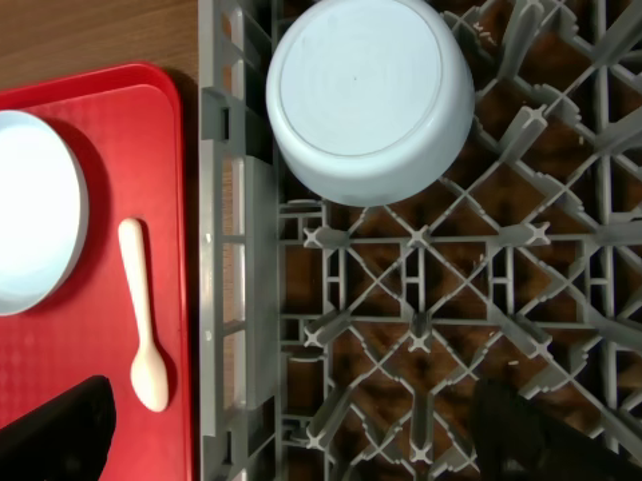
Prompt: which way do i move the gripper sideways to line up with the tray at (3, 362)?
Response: Left

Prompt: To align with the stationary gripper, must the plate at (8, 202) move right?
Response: Yes

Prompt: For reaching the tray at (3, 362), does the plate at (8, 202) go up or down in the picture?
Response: Down

